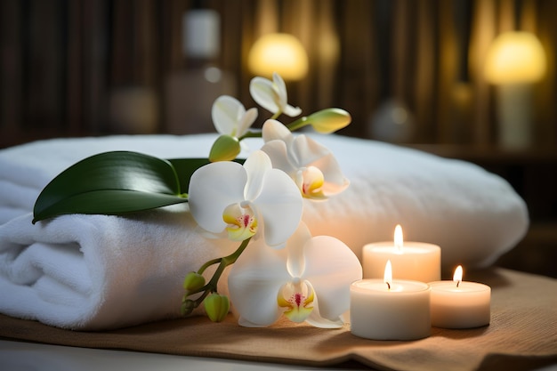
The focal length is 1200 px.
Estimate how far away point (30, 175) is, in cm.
96.9
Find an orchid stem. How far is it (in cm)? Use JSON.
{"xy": [217, 272], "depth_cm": 83.7}
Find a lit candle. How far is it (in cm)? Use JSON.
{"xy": [390, 308], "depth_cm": 81.3}
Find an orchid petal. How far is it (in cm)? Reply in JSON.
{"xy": [258, 284], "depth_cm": 84.6}
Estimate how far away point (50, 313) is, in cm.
86.4
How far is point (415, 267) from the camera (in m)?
0.94
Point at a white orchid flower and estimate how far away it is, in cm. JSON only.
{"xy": [294, 281], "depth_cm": 84.4}
